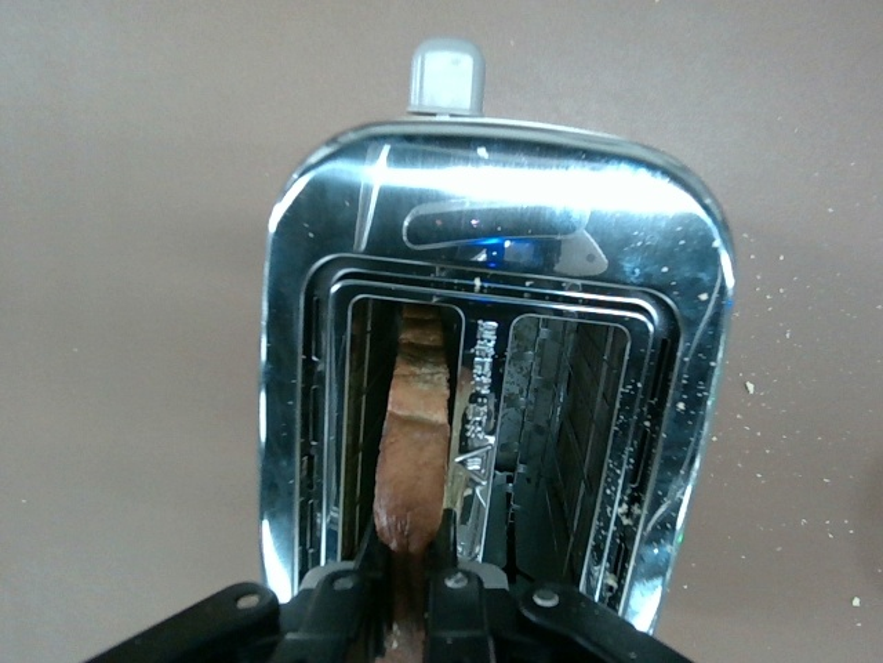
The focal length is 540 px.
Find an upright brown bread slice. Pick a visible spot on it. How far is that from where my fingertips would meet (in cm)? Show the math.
Where the fingertips would meet: pixel (412, 540), depth ≈ 16.4 cm
Upright brown bread slice: pixel (411, 456), depth ≈ 14.6 cm
Forward = object depth - fingertip depth = 14.6 - 16.4 = -1.8 cm
Right of the fingertips ≈ 0.1 cm
Down from the fingertips ≈ -3.0 cm
Distance = √(forward² + right² + down²) = √((-1.8)² + 0.1² + (-3.0)²) = 3.5 cm
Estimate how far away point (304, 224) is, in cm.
16.4
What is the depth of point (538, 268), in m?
0.16
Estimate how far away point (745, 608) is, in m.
0.39
